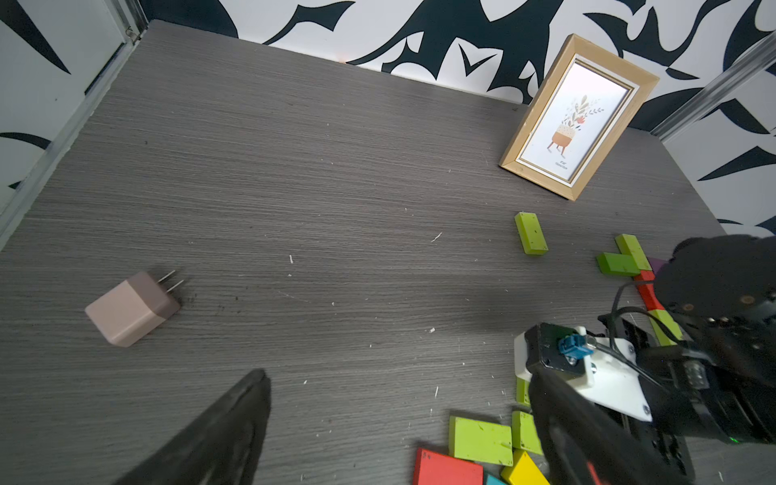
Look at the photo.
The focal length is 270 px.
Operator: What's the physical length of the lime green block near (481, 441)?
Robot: 6 cm
